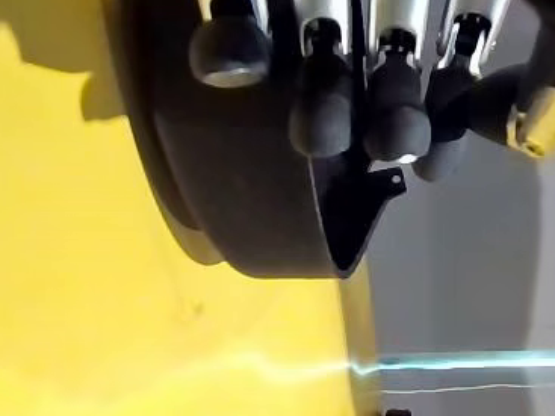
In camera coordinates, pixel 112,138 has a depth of 13.3 cm.
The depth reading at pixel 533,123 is 9.3 cm.
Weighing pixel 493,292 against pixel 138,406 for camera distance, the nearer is pixel 138,406.
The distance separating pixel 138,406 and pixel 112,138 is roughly 7.3 cm.
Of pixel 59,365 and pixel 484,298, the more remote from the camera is pixel 484,298.
